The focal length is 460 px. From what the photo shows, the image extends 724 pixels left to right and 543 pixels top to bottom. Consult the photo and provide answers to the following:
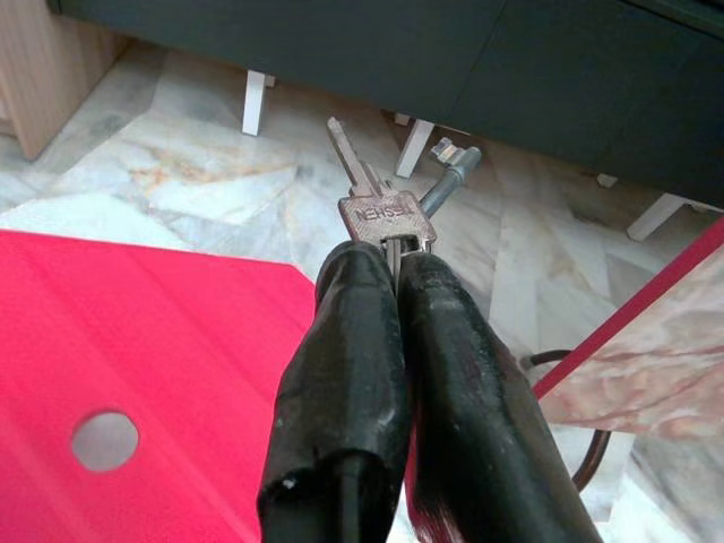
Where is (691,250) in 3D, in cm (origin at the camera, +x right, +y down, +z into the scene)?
(26.7, -1.4, 36.9)

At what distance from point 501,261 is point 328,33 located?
611 mm

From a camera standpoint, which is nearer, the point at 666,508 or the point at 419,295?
the point at 419,295

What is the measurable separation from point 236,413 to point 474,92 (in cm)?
83.7

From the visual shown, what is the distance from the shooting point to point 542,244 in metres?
1.15

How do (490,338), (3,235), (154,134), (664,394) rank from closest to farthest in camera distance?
1. (490,338)
2. (3,235)
3. (664,394)
4. (154,134)

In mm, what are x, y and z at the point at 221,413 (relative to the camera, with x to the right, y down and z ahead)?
(-78, 80, 253)

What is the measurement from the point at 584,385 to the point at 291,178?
75.9cm

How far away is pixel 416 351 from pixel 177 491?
0.21 m

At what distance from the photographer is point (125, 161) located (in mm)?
934

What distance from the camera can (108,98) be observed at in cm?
103.1

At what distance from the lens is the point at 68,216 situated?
32.27 inches

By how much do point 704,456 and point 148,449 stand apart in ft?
3.51

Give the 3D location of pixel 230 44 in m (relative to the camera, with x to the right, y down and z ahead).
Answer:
(-0.249, -0.422, 0.862)

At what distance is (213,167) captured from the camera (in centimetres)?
99.5

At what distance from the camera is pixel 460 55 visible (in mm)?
858

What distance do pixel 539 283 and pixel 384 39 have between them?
62.5cm

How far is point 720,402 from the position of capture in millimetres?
532

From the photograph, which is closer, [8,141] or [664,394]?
[664,394]

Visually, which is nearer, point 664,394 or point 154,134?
point 664,394

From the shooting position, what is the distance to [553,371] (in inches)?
19.96

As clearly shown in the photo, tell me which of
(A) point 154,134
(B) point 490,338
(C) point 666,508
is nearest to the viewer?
(B) point 490,338

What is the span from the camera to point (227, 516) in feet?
0.72
